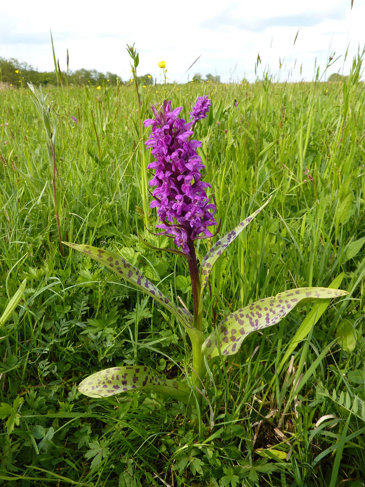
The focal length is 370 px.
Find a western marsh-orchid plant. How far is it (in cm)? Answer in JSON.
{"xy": [184, 231], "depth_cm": 22.9}
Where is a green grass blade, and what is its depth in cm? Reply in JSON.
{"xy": [309, 322], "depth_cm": 22.8}
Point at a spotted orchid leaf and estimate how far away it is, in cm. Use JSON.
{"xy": [258, 318], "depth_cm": 22.4}
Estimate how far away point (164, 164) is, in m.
0.224
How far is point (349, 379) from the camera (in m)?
0.226
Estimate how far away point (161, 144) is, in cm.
21.7
